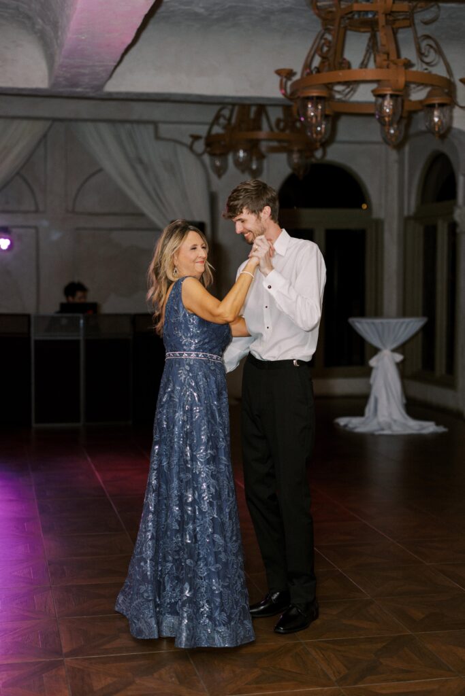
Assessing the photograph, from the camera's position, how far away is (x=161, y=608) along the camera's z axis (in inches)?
136

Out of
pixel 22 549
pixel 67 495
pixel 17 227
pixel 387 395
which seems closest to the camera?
pixel 22 549

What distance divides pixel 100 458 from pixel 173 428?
4.16 m

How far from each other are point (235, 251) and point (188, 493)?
801 centimetres

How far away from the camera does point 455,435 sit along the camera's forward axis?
8602 millimetres

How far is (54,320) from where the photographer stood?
946 cm

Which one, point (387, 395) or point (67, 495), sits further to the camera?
point (387, 395)

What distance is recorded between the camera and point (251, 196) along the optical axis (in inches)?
134

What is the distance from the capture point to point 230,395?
11453 mm

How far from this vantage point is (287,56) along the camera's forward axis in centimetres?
732

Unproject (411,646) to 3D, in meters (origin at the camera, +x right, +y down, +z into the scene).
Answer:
(0.67, 1.11, 3.42)

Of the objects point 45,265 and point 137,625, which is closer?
point 137,625

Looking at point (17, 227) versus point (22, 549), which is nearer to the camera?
point (22, 549)

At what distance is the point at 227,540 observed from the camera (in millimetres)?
3400

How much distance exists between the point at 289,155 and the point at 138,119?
9.04 ft

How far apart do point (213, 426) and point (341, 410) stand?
6.95 metres

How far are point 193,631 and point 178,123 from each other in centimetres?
821

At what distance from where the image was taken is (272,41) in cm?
726

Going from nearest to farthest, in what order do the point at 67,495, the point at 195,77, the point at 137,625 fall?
the point at 137,625, the point at 67,495, the point at 195,77

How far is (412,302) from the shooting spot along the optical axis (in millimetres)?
11477

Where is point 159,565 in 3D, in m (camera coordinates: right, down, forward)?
(-0.28, 0.82, 3.47)

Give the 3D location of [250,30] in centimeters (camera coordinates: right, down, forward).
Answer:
(14, -246, 710)

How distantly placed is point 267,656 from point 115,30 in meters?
3.73
